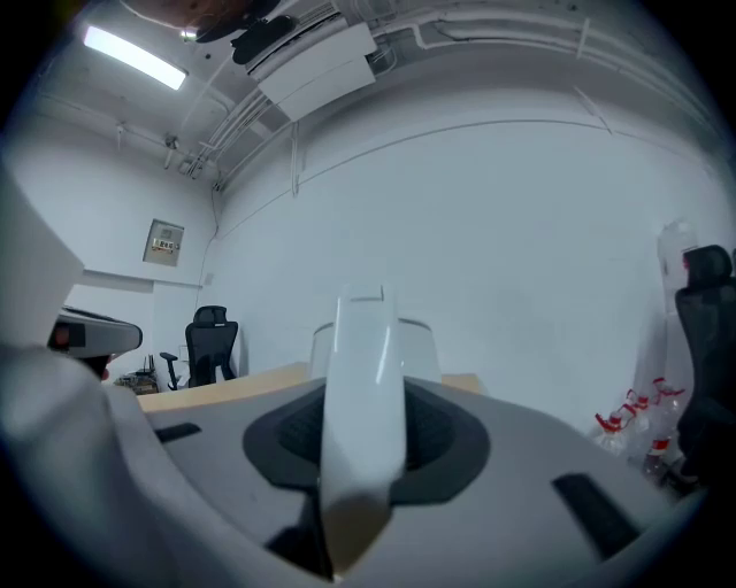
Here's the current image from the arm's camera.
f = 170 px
(1) Where along the depth axis is the surface at (215, 322), counting from the camera? Answer in mm. Leave out the unit.
Solution: 1073
(2) What is the Euclidean distance between the surface at (319, 234) and the surface at (298, 278)? Answer in mm. Leave out the unit.
Solution: 312
(3) Which is closer to the camera if you compare the surface at (437, 287) and the surface at (268, 142)?
Solution: surface at (437, 287)
(4) What's the camera depth reading for the surface at (298, 278)? Answer in mm. Leave out the unit.
Solution: 1088
(5) Any idea how far the surface at (314, 154) is from the surface at (215, 322)? Answer in mm. Leave out the unit.
Solution: 1570
(6) What's the z-distance of the surface at (314, 154) from the camera? Answer in mm. Leave out the unit.
Solution: 1201
